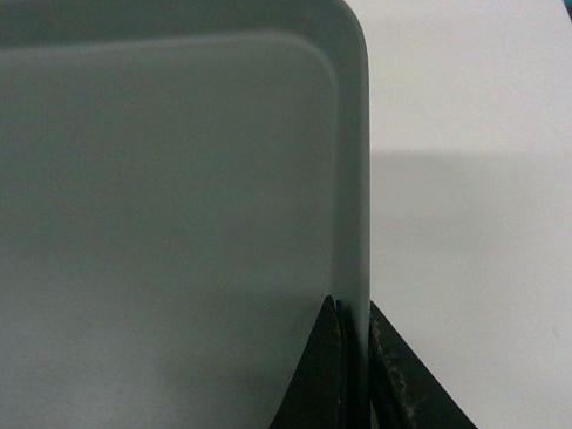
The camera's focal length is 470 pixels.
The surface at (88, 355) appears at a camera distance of 4.4 in.
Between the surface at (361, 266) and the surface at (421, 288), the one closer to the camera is the surface at (361, 266).
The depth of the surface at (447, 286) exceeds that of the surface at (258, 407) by 3.9 in.
